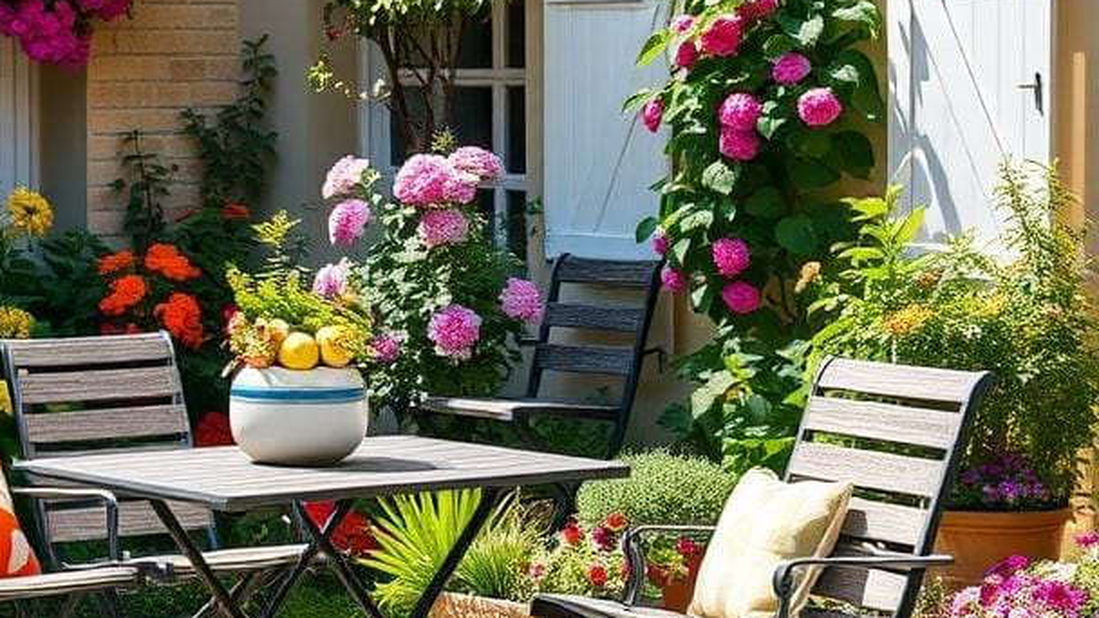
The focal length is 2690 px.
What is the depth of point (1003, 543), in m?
6.910
